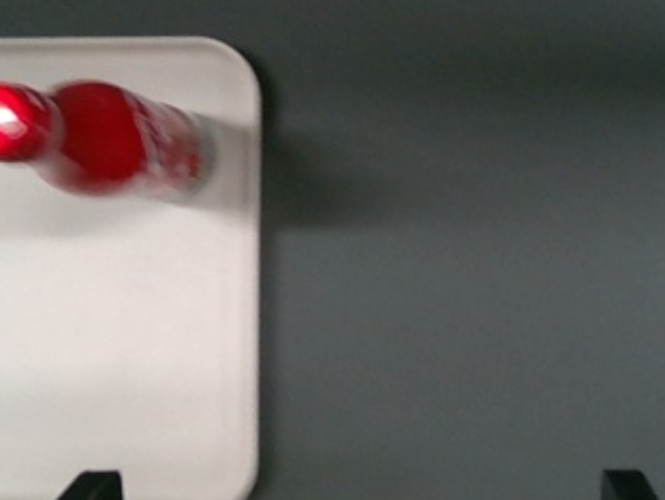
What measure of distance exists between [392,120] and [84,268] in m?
0.194

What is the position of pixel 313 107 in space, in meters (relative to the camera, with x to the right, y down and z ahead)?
(-0.010, -0.080, 0.463)

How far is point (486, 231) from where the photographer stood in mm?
454

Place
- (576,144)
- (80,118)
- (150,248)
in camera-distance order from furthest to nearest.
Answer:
1. (150,248)
2. (576,144)
3. (80,118)

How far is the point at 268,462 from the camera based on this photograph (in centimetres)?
47.4

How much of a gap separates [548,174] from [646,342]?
0.108 metres

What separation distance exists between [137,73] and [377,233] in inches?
6.45

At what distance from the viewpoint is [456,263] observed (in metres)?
0.457

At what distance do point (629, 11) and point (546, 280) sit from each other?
0.516 feet

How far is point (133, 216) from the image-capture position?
478mm

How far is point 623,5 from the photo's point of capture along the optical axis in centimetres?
43.9

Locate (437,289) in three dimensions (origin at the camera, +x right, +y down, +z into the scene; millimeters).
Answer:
(59, 22, 458)

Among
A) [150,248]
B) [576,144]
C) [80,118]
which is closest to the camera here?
[80,118]

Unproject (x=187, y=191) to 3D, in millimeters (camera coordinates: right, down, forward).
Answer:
(-78, -33, 456)

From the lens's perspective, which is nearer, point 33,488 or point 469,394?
point 469,394

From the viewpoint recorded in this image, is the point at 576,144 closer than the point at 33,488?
Yes

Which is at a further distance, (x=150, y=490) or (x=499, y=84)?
(x=150, y=490)

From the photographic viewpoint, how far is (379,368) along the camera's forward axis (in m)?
0.464

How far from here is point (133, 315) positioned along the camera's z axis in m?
0.480

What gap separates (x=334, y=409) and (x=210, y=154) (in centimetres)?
15.8

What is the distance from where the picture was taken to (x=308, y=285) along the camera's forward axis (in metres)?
0.467

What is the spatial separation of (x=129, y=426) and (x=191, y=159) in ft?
0.527

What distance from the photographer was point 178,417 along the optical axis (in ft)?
1.568
